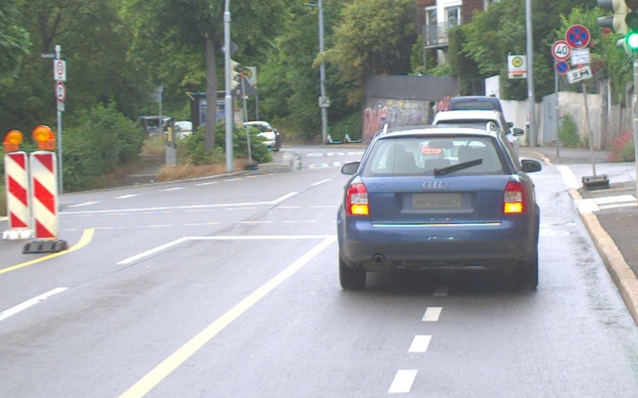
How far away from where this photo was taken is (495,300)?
1687 centimetres

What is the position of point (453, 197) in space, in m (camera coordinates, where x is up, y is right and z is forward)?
(0.01, 1.08, 16.22)

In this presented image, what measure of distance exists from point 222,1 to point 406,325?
148ft

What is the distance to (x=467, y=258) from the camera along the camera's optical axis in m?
16.3

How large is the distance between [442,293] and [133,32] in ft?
146

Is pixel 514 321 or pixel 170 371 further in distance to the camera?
pixel 514 321

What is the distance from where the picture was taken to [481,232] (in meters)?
16.3

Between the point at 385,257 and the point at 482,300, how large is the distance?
1005 mm

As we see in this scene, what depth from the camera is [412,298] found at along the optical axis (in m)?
16.9

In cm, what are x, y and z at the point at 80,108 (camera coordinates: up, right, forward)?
(254, -672, 5666)

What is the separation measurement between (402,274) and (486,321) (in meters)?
1.39

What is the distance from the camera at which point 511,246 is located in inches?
640

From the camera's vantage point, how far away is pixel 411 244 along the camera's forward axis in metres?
16.3

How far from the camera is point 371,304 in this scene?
16559 mm

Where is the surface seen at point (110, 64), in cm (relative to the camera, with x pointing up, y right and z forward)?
(428, -668, 6439)

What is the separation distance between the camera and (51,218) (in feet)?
89.9

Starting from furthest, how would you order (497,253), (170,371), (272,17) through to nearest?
1. (272,17)
2. (497,253)
3. (170,371)

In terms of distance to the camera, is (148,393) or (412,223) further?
(412,223)

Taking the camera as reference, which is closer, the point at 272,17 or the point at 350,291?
the point at 350,291

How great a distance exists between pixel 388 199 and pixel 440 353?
10.3 feet

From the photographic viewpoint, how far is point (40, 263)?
22023 millimetres

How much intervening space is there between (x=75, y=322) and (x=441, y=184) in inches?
126

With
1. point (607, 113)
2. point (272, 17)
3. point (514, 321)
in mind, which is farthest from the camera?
point (607, 113)
